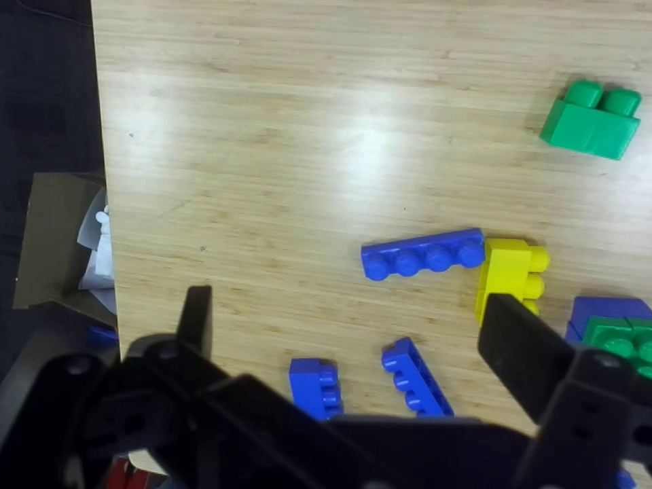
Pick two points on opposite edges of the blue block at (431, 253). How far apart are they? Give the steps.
True span ≈ 12.5 cm
Endpoints: (362, 263), (483, 246)
Span in pixels = √((483 − 362)² + (263 − 246)²) = 122 px
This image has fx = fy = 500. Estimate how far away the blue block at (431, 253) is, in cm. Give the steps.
Distance from the camera = focal length × true span / span in pixels = 500 × 12.5 / 122 = 51.2 cm
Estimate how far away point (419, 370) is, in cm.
60.3
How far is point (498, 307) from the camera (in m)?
0.152
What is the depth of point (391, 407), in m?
0.669
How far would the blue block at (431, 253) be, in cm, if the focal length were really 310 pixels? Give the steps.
Distance from the camera = focal length × true span / span in pixels = 310 × 12.5 / 122 = 31.8 cm
